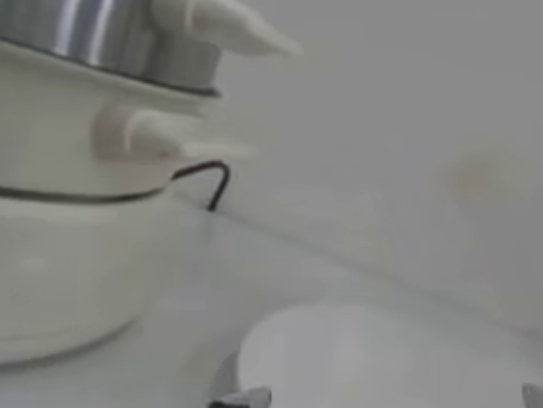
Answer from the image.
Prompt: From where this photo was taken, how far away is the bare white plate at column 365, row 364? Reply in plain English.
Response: About 43.4 cm from the camera.

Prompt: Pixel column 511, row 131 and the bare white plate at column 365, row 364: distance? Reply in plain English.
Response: About 35.8 cm, straight-line.

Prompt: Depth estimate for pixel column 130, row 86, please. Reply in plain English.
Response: It's 29.1 cm away.

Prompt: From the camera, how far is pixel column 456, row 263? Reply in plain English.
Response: Looks like 69.3 cm.

